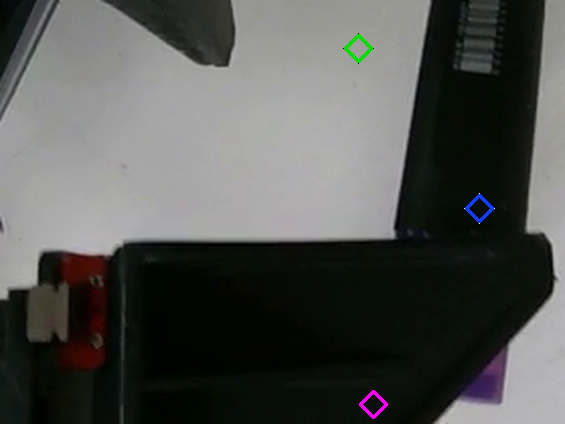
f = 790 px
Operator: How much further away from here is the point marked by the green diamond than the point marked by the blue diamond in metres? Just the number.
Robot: 0.178
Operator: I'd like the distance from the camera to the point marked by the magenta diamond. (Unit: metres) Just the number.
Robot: 0.150
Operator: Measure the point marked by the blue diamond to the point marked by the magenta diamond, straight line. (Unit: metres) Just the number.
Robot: 0.042
